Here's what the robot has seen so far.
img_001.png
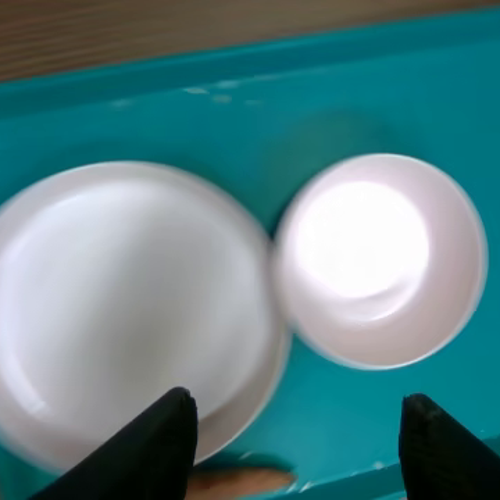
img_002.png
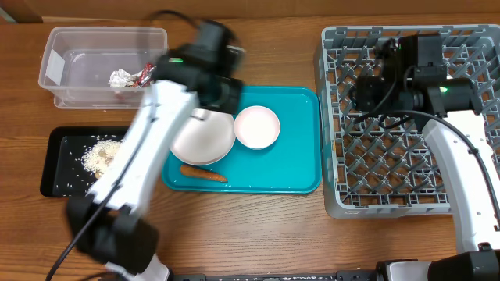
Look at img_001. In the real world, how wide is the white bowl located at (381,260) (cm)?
About 12.8 cm
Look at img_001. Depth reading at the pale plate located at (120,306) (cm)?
About 27.5 cm
